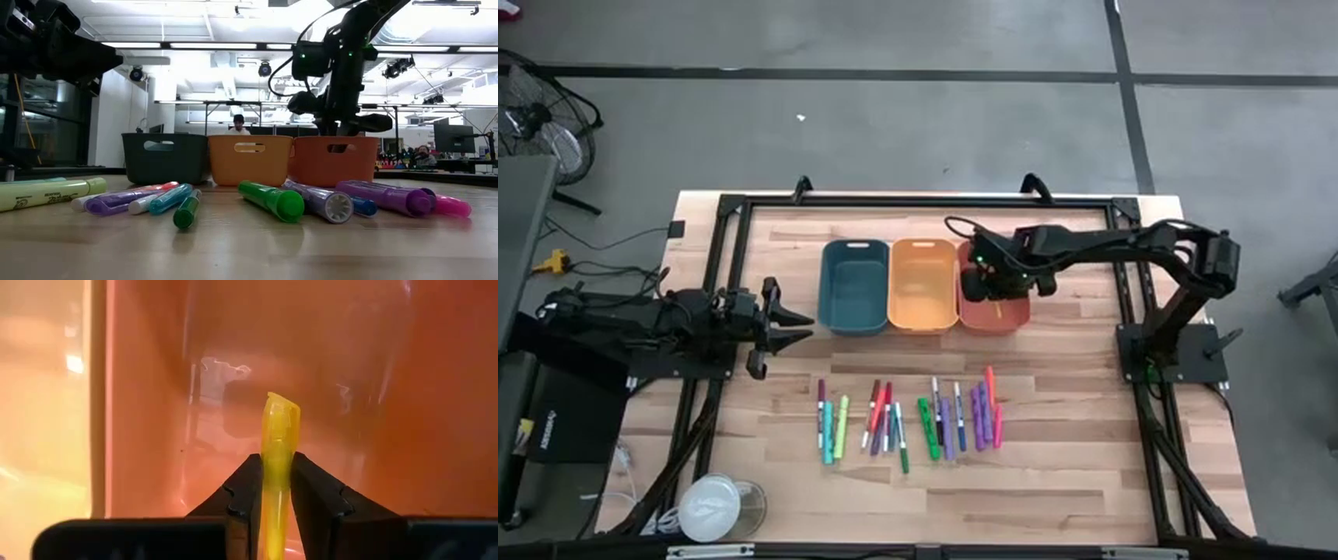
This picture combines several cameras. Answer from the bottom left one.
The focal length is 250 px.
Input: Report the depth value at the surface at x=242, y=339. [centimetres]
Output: 14.0 cm
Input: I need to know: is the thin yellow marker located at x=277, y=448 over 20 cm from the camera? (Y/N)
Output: N
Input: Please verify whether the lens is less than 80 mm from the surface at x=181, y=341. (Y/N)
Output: N
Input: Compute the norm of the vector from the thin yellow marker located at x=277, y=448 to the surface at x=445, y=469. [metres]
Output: 0.091 m
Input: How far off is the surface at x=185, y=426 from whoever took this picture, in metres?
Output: 0.155 m
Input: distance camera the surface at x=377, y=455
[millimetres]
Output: 142 mm
